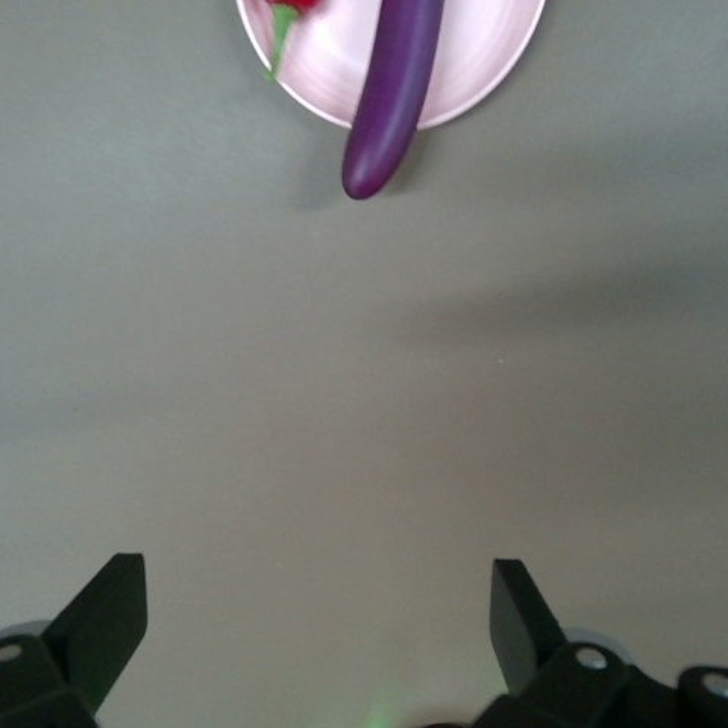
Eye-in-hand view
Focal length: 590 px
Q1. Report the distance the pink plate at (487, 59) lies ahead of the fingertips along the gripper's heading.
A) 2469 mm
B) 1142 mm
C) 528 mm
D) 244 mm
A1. D)

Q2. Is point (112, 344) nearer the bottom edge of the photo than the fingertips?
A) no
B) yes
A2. A)

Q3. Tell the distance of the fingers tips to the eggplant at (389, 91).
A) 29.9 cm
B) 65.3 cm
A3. A)

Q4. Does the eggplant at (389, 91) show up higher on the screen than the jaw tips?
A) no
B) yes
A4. B)

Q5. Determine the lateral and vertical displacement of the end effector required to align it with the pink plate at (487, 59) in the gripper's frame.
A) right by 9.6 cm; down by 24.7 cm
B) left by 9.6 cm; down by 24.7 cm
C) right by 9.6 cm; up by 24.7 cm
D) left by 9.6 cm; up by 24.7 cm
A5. C)

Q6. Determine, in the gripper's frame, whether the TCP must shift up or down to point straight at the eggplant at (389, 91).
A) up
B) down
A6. A)

